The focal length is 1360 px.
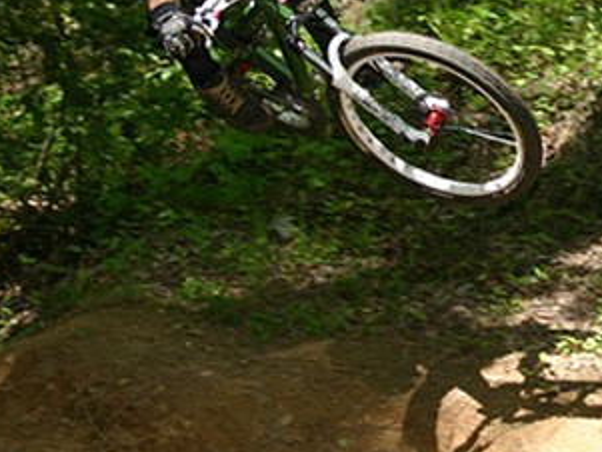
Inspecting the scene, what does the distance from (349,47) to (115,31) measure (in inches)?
80.6

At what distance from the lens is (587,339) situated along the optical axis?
630cm

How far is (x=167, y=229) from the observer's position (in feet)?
26.0

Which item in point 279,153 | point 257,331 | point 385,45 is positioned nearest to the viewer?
point 385,45

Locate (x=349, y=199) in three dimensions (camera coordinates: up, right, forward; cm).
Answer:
(16, 28, 792)

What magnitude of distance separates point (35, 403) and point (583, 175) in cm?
315

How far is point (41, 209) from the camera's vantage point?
8.65 m

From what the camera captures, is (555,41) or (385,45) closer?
(385,45)

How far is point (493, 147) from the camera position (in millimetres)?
7550

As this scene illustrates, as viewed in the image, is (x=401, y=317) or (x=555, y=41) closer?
(x=401, y=317)

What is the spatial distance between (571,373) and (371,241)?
5.72ft

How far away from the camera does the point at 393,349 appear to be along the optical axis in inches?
259

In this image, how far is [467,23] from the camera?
8.90 meters

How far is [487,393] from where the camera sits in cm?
607

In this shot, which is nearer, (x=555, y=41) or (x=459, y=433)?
(x=459, y=433)

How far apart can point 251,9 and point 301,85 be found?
0.39 metres

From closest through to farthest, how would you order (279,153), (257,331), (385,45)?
(385,45) < (257,331) < (279,153)

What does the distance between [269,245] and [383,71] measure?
2.10 m

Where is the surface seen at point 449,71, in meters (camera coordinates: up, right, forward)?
(0.62, 0.59, 5.40)

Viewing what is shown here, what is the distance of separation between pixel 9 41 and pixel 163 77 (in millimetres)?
833

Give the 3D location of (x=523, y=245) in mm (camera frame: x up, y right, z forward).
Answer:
(-107, 1191, 7272)

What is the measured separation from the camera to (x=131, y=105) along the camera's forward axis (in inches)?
309

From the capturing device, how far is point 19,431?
256 inches
